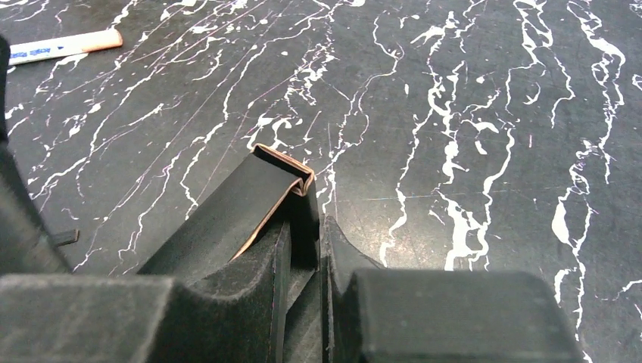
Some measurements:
<question>Check whether the white stick near (83, 43) sits less than 30 cm away from the jaw tips.</question>
<answer>yes</answer>
